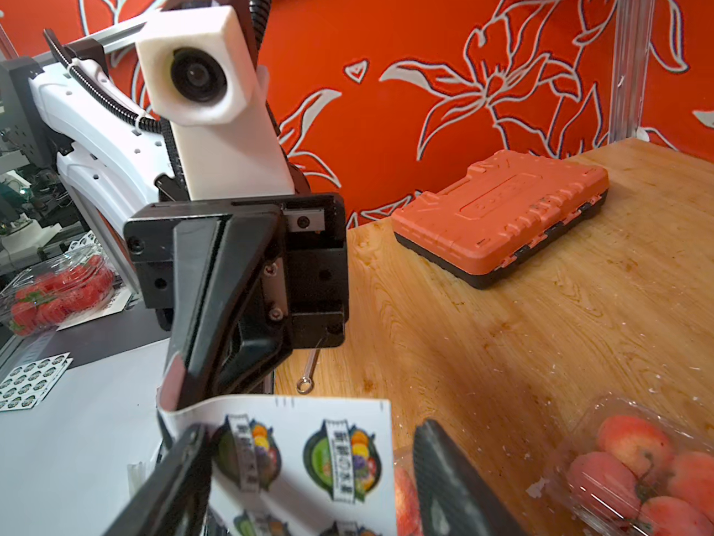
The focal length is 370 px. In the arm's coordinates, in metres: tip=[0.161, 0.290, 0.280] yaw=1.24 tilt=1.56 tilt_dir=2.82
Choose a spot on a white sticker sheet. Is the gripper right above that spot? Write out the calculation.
White sticker sheet: pixel (313, 475)
Where the gripper would land: (316, 442)
Error right in the image ≈ 0.000 m
Error up in the image ≈ -0.009 m
Image right, in the arm's axes = (cos(yaw), sin(yaw)) = (cos(1.24), sin(1.24)) = (0.325, 0.946)
Image up, in the arm's axes = (-sin(yaw), cos(yaw)) = (-0.946, 0.325)
Move = error right × image right + error up × image up = 0.000 × (0.325, 0.946) + (-0.009) × (-0.946, 0.325) = (0.009, -0.003) m
Goal = tip + move = (0.161, 0.290) + (0.009, -0.003) = (0.170, 0.287) m
Distance to move = √(0.009² + (-0.003)²) = 0.009 m
Lined up (within 0.02 m)? 0.009 < 0.02, so yes
